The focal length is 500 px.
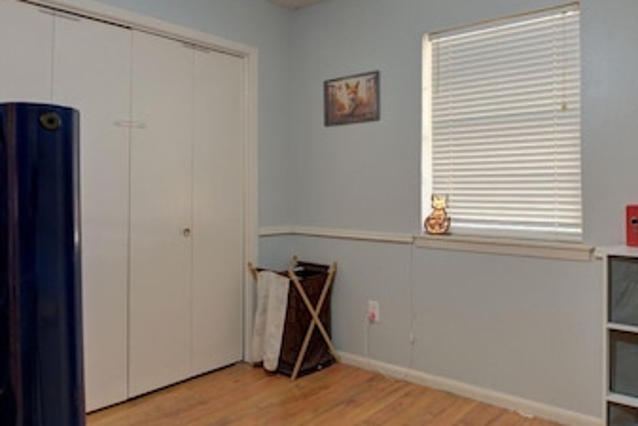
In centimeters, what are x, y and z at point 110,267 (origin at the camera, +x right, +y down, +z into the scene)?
(-104, 27, 278)

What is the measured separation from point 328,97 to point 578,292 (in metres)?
1.91

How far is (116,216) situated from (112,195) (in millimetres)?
110

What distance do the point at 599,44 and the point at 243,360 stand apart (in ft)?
9.04

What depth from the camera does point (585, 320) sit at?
2.20m

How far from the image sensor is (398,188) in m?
2.93

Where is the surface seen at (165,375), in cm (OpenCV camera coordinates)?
(-82, 89, 301)

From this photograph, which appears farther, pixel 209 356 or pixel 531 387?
pixel 209 356

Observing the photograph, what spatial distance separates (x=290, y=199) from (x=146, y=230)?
1.00 meters

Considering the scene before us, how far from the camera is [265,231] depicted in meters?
3.40

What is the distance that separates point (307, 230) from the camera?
3447 millimetres

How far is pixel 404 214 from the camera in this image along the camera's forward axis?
291cm

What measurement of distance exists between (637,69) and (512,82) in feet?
2.01

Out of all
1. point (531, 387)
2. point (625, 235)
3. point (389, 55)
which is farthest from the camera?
point (389, 55)

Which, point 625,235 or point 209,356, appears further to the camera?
point 209,356

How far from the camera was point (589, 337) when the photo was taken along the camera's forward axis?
219 centimetres

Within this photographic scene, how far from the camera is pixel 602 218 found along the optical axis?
2.14 metres

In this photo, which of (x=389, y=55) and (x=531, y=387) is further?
(x=389, y=55)

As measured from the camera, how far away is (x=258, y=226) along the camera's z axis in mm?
3352

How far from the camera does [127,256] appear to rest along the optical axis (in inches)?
112

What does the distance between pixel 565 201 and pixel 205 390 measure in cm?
218

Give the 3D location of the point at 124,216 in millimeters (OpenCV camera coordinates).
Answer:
(-993, 7, 2817)

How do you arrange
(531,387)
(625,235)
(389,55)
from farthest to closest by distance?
(389,55), (531,387), (625,235)
